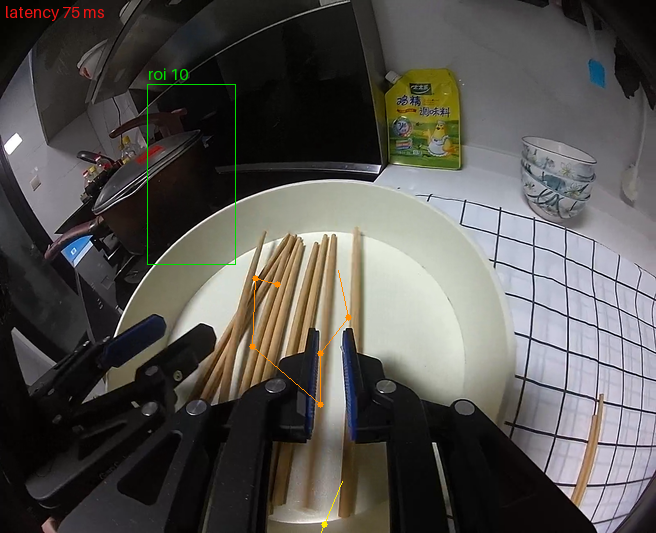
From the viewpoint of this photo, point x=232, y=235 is 25.5 cm away.
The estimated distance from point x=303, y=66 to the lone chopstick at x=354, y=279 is 35.6 cm.
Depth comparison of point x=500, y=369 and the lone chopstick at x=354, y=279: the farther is the lone chopstick at x=354, y=279.
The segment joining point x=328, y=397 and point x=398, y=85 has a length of 44.0 cm.
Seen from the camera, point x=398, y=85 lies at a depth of 31.1 cm.
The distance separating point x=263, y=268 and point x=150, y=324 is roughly 12.9 cm.
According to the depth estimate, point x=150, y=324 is 14.4 cm from the camera.
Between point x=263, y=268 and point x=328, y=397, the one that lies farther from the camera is point x=263, y=268.
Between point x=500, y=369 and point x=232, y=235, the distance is 26.2 cm.
